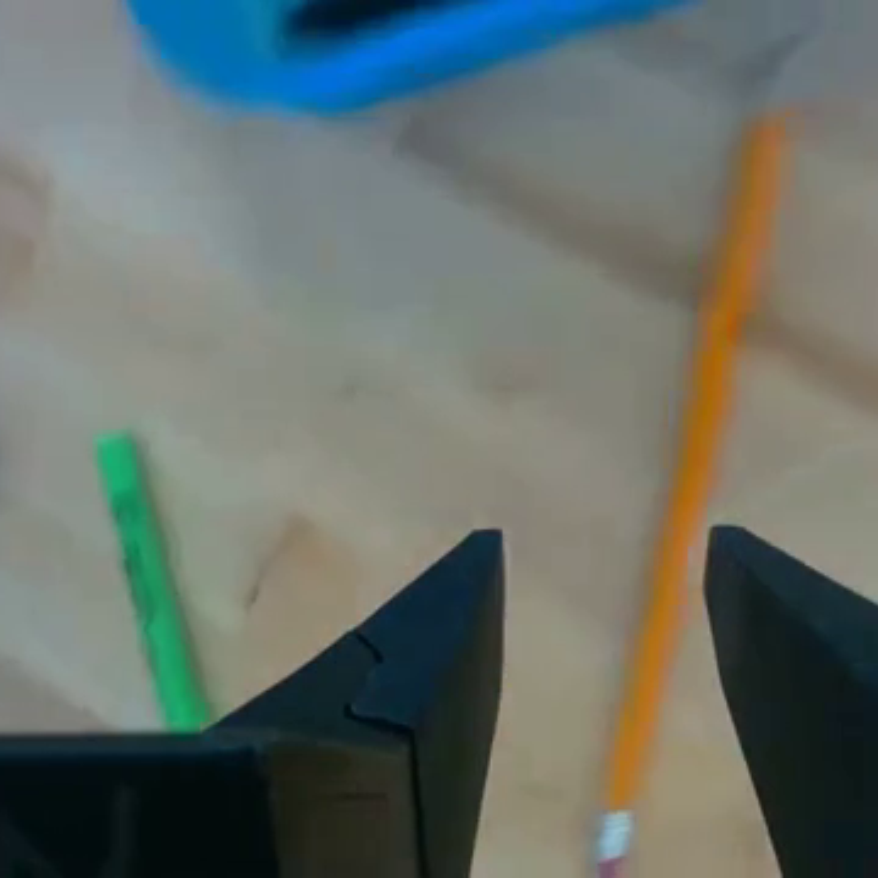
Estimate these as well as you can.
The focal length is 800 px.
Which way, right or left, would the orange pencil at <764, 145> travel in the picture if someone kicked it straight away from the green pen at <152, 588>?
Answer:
Right
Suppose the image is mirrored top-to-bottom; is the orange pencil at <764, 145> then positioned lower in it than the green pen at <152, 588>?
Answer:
Yes
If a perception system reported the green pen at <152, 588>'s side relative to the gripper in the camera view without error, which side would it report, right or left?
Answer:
Left
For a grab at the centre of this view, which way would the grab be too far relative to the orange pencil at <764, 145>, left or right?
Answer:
Left
